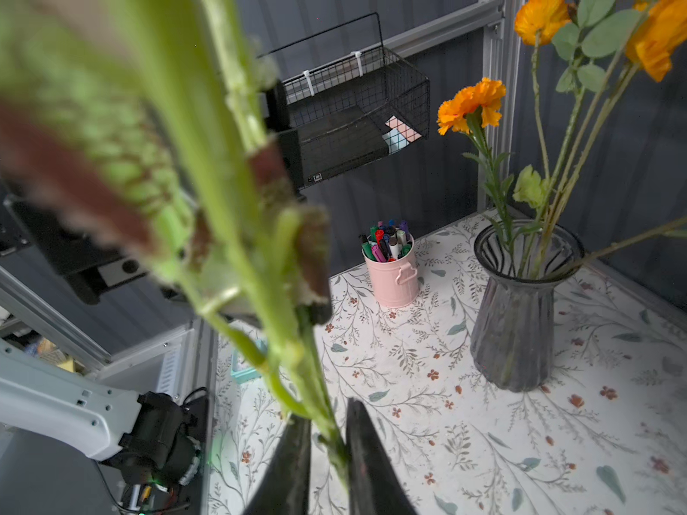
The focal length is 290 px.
1. So how far away from us is pixel (496, 325) in this picture?
[1] 36.9 cm [2] 73.0 cm [3] 144.5 cm
[1]
2. Which of these is closer to the viewer: pixel (55, 265) or pixel (9, 283)?
[1] pixel (9, 283) [2] pixel (55, 265)
[2]
3. Report the depth value at pixel (670, 162).
[1] 41.0 cm [2] 19.7 cm [3] 85.6 cm [4] 9.4 cm
[1]
4. Is the distance from the camera to pixel (259, 386) greater than the distance to pixel (95, 322)?
[1] No [2] Yes
[1]
5. Could you work out the distance between pixel (95, 322) and pixel (670, 162)?
[1] 105.0 cm [2] 54.4 cm [3] 203.0 cm [4] 28.1 cm
[1]
6. depth of pixel (495, 373)
[1] 10.1 cm [2] 5.0 cm [3] 41.0 cm [4] 20.3 cm
[3]
7. Next, the distance between pixel (9, 283) and pixel (259, 386).
[1] 94.7 cm [2] 337.3 cm [3] 50.2 cm [4] 178.7 cm
[3]
8. dist pixel (496, 325) to pixel (495, 373)?
[1] 4.9 cm [2] 8.3 cm
[2]
